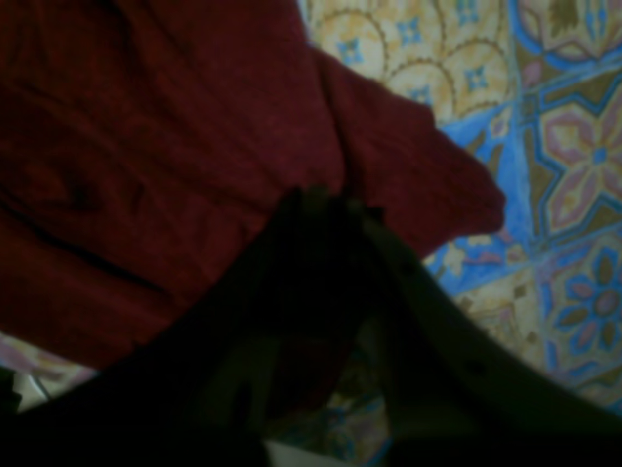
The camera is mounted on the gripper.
**checking depth order, the spot at (597,119) or the t-shirt at pixel (105,161) nearer the camera?**
Pretty sure it's the t-shirt at pixel (105,161).

**checking depth order, the spot at (313,51) or the spot at (483,292) nearer the camera?**
Pretty sure it's the spot at (313,51).

**checking depth order, the spot at (535,320) or the spot at (132,237) nearer the camera?**
Pretty sure it's the spot at (132,237).

**checking depth order, the spot at (620,387) or the spot at (19,209) nearer the camera?**
Pretty sure it's the spot at (19,209).

**Estimate the real-world distance between the t-shirt at pixel (105,161) and the spot at (313,51). Use inches.**
About 3.6 inches.

